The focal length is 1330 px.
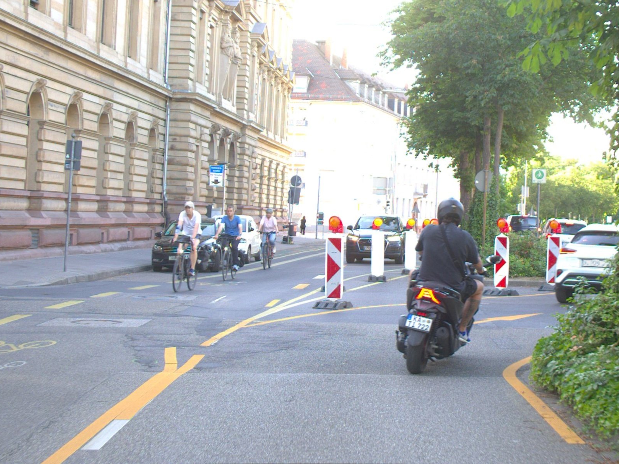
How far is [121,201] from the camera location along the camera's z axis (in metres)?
41.4

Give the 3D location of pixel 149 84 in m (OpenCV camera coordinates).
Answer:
(-5.33, -4.89, 44.05)

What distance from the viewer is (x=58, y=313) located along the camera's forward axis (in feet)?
62.6

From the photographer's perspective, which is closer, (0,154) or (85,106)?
(0,154)

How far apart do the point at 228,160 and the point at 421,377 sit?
44.9m

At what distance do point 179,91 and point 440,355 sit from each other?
36.2 metres

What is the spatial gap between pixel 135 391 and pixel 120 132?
3044cm

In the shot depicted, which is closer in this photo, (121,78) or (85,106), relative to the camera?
(85,106)

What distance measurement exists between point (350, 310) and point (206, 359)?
7.86m

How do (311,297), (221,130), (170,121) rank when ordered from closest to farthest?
(311,297) < (170,121) < (221,130)

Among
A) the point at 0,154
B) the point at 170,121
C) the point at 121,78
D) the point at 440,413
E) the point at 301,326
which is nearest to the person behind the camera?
the point at 440,413

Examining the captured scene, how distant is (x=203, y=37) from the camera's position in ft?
162

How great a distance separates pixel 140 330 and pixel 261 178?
49.1 metres

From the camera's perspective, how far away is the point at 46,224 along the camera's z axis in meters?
33.6

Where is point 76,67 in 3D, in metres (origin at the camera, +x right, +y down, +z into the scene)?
(-6.30, -4.42, 35.84)

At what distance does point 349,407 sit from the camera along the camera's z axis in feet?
34.8

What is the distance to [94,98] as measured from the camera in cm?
3770

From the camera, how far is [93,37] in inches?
1468

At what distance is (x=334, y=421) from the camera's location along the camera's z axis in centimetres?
981

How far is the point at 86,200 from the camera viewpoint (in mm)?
37766

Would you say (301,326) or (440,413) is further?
(301,326)

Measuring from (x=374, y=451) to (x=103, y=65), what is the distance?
30.9m

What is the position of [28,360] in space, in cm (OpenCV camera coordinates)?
(-290, 131, 1363)
